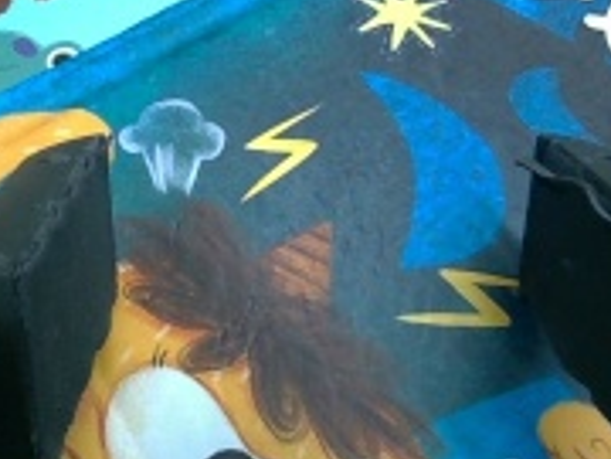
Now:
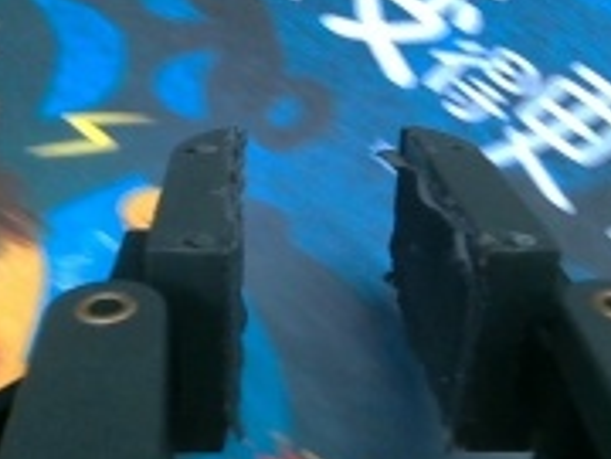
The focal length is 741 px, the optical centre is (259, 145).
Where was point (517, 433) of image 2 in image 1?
on the gripper
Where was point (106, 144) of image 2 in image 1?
[497, 317]
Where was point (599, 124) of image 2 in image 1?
out of view
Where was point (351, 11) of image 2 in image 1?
out of view
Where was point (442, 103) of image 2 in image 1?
out of view
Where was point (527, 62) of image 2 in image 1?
out of view
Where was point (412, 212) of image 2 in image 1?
on the gripper
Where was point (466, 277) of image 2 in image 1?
on the gripper
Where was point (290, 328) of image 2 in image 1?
out of view
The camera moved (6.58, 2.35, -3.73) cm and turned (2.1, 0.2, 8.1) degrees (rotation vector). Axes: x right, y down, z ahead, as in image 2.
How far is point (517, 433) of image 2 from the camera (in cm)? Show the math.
Match in image 1: it moves with the camera, so can't triangulate
Estimated depth ≈ 7.8 cm
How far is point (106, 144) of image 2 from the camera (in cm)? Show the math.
Match in image 1: (497, 317)
Lens distortion: small
Corrected for the turn = (497, 317) rotated by (-2.1, -0.2, -8.1) degrees = (520, 310)
Shift in x = 520 - 106 = 414 px
Pixels from centre = 520 - 259 = 261 px
Depth = (focal length × move right - pixels from centre × move ahead) / shift = (741 × 6.58 - 261 × (-3.73)) / 414 = (4875.78 - (-973.53)) / 414 = 5849.31 / 414 = 14.1 cm
